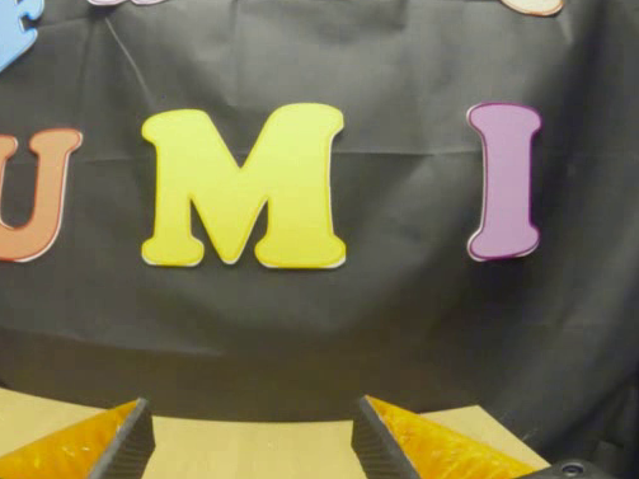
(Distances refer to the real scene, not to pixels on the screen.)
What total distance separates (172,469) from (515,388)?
64.6cm

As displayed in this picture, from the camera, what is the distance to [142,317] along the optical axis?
66.1cm

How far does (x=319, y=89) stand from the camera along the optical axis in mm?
704

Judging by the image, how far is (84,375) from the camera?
659 millimetres

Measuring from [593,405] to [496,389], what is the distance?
0.320 meters

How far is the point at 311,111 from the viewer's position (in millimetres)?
684

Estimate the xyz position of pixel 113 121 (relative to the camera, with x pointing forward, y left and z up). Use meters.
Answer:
(0.691, 0.376, 0.260)

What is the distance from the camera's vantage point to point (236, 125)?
69.1 centimetres

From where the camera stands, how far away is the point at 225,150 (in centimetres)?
67.4

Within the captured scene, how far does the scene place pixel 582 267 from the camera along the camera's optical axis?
72.3 centimetres

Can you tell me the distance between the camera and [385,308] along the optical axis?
0.674 meters

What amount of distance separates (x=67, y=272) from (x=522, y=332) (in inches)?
33.70

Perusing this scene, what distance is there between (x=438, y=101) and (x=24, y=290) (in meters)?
0.877

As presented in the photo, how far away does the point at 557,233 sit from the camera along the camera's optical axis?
28.07 inches

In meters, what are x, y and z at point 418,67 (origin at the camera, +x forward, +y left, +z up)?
(0.714, -0.196, 0.362)

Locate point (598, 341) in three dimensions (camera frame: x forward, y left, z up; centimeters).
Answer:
(73.1, -61.5, -23.1)

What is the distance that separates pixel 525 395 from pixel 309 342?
1.547ft

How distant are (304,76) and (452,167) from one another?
1.037ft
